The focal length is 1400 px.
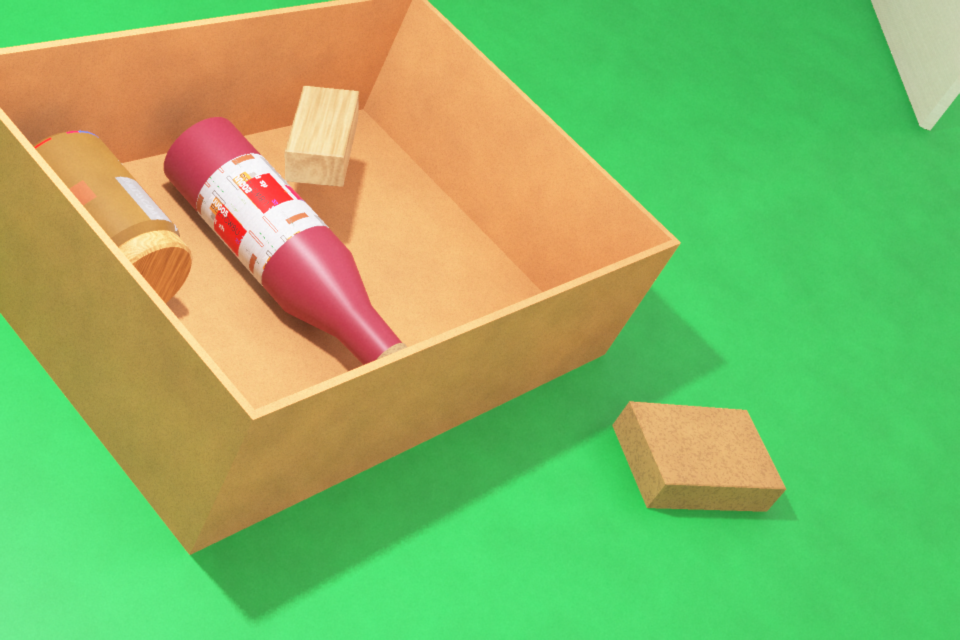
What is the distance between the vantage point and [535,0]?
1.44 meters

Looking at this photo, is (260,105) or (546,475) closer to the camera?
(546,475)

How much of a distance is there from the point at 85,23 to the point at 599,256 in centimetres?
44.3

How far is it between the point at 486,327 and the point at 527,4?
2.176 feet

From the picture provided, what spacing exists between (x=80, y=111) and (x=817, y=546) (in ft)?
1.97

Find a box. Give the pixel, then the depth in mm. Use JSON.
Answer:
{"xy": [697, 458], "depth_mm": 988}

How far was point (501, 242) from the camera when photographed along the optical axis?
3.634 feet

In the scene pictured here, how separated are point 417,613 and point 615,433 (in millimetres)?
249

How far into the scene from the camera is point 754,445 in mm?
1025

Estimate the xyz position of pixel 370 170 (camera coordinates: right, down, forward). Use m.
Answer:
(-0.087, -0.119, 1.113)

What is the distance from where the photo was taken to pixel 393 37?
44.15 inches

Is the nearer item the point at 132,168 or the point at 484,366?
the point at 484,366

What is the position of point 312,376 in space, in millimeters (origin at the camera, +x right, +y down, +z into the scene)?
(-111, 37, 926)

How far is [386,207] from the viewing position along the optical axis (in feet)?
3.57

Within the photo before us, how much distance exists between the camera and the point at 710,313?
1.17m

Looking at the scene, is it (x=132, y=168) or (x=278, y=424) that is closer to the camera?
(x=278, y=424)

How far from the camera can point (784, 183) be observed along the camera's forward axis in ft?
4.55

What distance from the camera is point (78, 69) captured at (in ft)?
2.94
